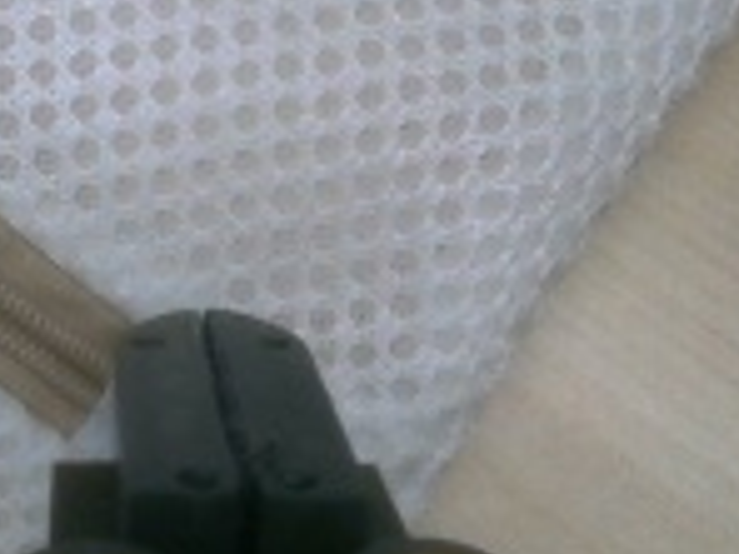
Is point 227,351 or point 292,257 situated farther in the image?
point 292,257

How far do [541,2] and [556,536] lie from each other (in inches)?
2.23

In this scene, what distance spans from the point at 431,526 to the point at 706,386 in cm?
3.3

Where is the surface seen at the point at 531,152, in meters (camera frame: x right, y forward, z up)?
(0.016, 0.121, 0.013)

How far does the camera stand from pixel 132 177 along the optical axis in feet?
0.376

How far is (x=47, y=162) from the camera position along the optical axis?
114 millimetres

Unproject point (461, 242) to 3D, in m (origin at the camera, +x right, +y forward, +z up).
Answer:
(0.009, 0.118, 0.004)

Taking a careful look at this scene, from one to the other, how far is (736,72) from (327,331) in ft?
0.180

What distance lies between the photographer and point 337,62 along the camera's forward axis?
121mm

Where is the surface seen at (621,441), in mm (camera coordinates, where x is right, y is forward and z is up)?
(25, 119, -17)

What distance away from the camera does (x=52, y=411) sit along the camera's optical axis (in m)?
0.094

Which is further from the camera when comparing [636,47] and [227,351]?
[636,47]

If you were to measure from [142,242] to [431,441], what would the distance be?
34mm

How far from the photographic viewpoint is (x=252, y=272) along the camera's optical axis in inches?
4.38

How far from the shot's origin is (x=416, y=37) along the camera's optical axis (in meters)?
0.123

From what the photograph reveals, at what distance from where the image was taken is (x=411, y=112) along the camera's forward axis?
0.120 meters

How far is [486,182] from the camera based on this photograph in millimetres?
120

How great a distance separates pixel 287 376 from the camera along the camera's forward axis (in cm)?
8.6

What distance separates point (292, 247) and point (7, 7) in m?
0.042
